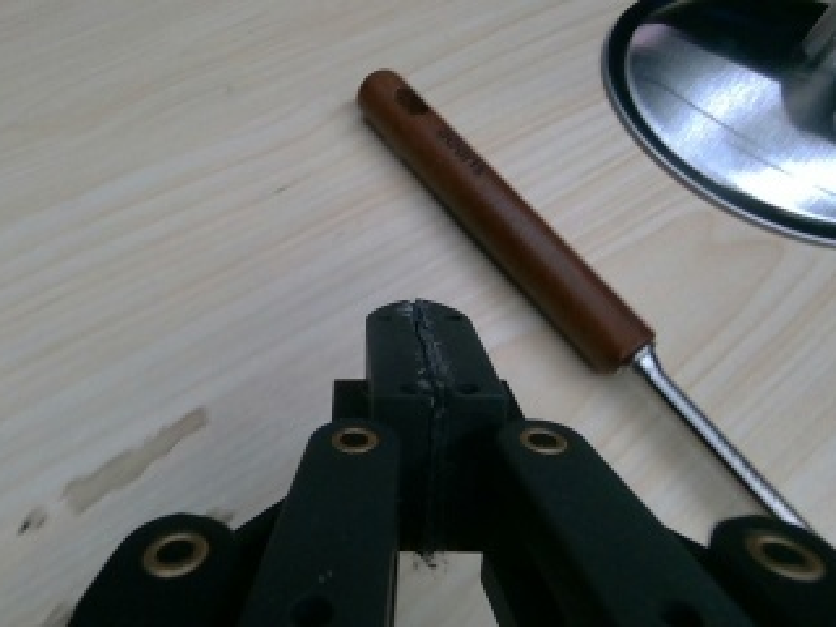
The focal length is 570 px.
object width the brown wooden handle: 1.9 centimetres
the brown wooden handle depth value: 17.0 centimetres
